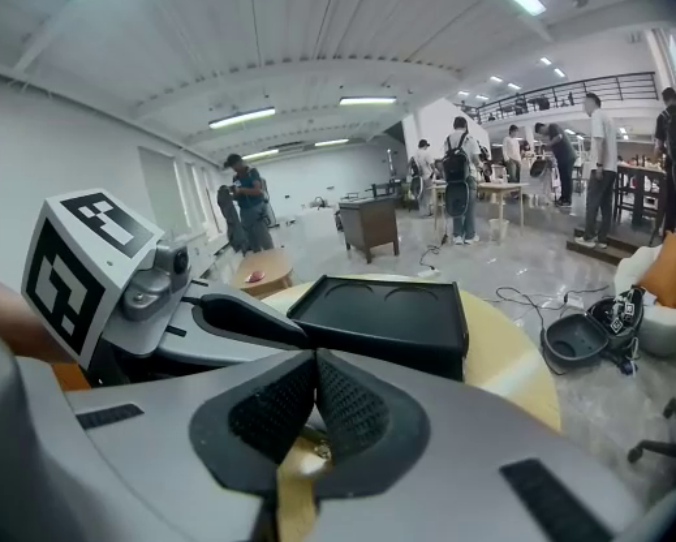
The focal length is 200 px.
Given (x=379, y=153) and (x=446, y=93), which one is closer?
(x=446, y=93)

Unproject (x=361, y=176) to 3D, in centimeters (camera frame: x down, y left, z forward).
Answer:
(-273.2, -72.4, 536.8)

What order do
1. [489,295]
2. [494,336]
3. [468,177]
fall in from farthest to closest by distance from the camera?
1. [468,177]
2. [489,295]
3. [494,336]

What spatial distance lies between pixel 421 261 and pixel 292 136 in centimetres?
489.7

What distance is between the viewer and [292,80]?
2401 mm

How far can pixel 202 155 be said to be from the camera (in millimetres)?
3948

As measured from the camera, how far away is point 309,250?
11.940ft

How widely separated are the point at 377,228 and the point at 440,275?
95.2cm

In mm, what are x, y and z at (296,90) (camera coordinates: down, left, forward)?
(-3353, 704, 2766)

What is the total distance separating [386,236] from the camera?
8.385 feet

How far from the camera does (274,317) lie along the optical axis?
16.4 centimetres

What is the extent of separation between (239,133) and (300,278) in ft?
12.902

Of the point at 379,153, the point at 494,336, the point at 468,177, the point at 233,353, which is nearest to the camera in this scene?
the point at 233,353

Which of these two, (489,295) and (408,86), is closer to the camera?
(489,295)

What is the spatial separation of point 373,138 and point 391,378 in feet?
21.477

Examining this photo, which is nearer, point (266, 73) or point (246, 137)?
point (266, 73)

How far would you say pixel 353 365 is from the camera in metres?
0.087

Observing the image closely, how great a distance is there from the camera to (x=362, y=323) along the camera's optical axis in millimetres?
293

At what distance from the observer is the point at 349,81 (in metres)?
2.806

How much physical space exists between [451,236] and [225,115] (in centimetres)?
466.3

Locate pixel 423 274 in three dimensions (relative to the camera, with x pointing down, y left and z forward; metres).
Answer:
(0.045, -0.947, 2.121)

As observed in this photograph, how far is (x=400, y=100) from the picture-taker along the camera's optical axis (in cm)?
384.8

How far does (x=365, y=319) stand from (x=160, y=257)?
0.878ft
